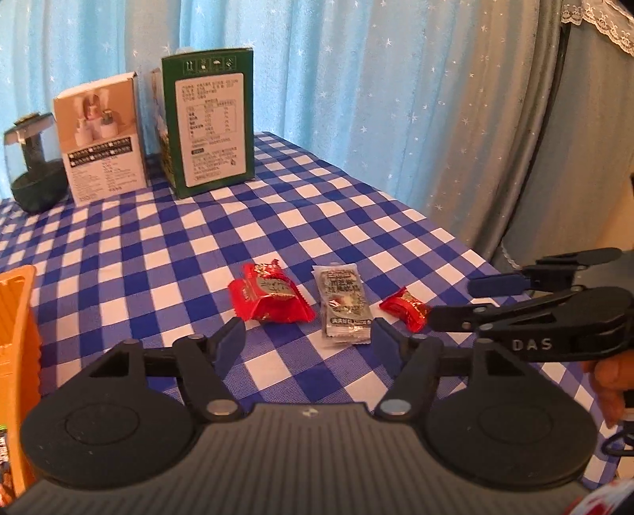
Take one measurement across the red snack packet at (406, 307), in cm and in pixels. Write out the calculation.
Physical span ≈ 2.3 cm
Edge pixels: (399, 318), (415, 297)
Span in pixels = sqrt((415 - 399)^2 + (318 - 297)^2) = 26 px
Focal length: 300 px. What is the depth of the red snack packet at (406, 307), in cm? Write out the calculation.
Depth = focal length * physical span / span in pixels = 300 * 2.3 / 26 = 26.5 cm
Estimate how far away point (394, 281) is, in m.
0.297
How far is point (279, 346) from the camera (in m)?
0.228
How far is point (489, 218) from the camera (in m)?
1.081
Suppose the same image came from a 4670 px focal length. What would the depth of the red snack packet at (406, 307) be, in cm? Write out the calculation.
Depth = focal length * physical span / span in pixels = 4670 * 2.3 / 26 = 413.1 cm
